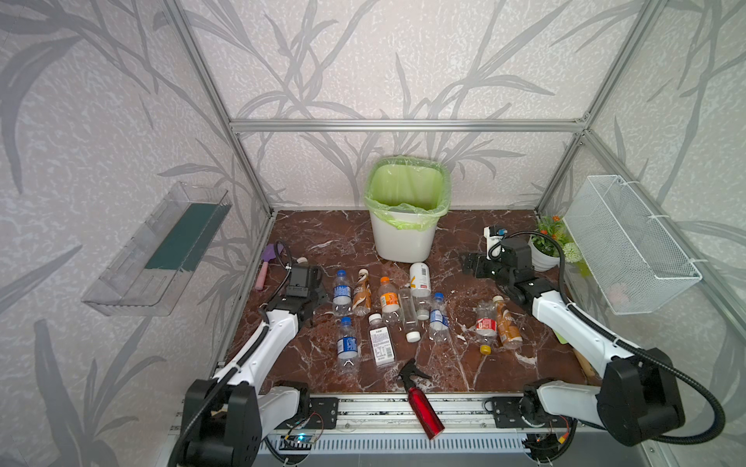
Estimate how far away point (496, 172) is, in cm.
116.2
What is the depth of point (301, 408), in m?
0.67
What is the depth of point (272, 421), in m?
0.54
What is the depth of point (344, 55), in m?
0.83
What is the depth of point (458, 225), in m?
1.19
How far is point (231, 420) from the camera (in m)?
0.40
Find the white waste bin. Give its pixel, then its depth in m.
(393, 242), 0.975 m
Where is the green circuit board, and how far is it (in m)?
(305, 439), 0.707 m
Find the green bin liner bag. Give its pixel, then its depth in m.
(411, 193), 1.063 m
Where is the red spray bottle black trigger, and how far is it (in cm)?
(429, 421), 71.5 cm
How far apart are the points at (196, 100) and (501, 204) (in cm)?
119.1
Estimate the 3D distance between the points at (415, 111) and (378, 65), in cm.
18.8
